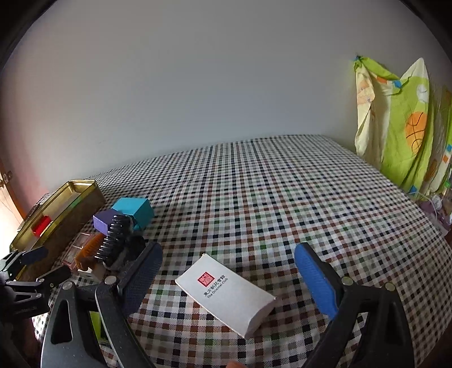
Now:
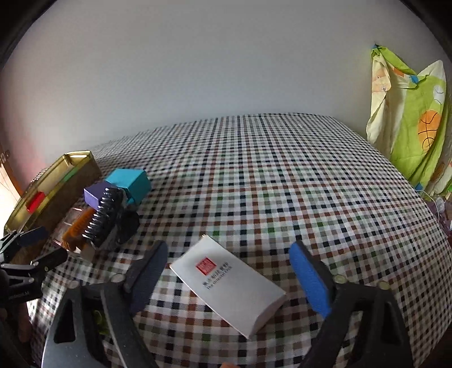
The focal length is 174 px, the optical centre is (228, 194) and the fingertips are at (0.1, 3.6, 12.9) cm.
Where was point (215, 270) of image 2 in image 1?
[213, 282]
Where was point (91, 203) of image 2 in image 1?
[101, 228]
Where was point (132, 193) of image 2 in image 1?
[137, 220]
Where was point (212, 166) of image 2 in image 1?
[209, 193]
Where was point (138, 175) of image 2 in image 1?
[141, 203]
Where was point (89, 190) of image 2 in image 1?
[98, 217]
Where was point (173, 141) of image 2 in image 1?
[172, 170]
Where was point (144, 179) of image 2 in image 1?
[148, 206]
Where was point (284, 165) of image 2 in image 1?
[274, 187]
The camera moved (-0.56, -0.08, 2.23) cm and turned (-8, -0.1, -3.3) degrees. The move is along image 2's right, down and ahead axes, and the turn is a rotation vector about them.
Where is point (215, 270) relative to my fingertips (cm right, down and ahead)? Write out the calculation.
In image 1: (213, 282)
Lens distortion: too large to triangulate
Estimated depth ≈ 10.5 cm
Right of the camera ≈ -0.8 cm
Down from the camera ≈ 4.9 cm
From the fingertips = (right, down, depth) − fingertips = (-0.8, 4.9, 10.5) − (0.1, 3.6, 12.9) = (-0.9, 1.3, -2.4) cm
Between the fingers? maybe
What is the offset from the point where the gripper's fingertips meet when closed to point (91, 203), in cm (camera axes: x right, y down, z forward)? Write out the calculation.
In image 1: (101, 228)
Lens distortion: too large to triangulate
Estimated depth ≈ 15.1 cm
Right of the camera ≈ -15.3 cm
Down from the camera ≈ 0.9 cm
From the fingertips = (right, down, depth) − fingertips = (-15.3, 0.9, 15.1) − (0.1, 3.6, 12.9) = (-15.4, -2.7, 2.2) cm
Between the fingers? no
